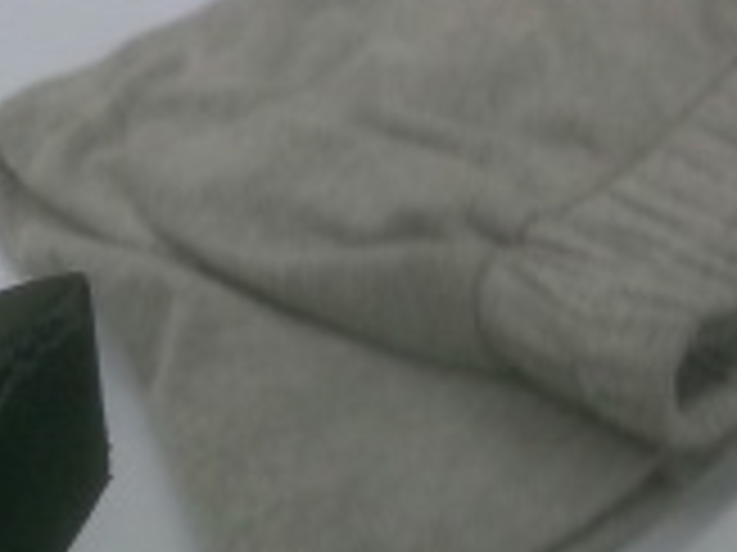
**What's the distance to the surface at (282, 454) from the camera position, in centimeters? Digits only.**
18.0

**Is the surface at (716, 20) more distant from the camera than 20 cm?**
yep

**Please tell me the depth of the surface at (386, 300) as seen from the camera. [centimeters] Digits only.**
19.1

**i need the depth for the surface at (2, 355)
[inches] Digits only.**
3.2

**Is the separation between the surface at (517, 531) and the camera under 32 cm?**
yep

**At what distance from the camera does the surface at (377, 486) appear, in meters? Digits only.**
0.178

